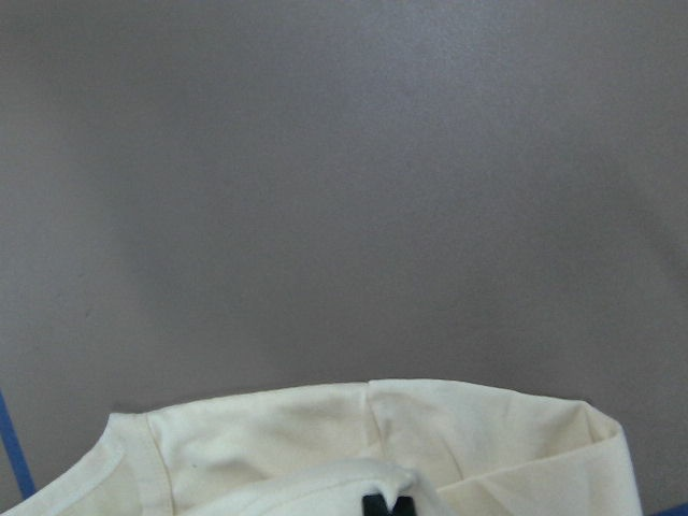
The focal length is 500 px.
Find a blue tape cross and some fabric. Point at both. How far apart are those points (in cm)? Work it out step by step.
Blue tape cross: at (11, 441), depth ≈ 27.2 cm
Fabric: at (464, 448), depth ≈ 20.5 cm
Difference across the image ≈ 23.4 cm
Depth difference = 27.2 - 20.5 = 6.7 cm
Total distance = √(difference across the image² + depth difference²) = √(23.4² + 6.7²) = 24.3 cm
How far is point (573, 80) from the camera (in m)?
0.210
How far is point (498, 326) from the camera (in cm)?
21.0
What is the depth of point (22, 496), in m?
0.268
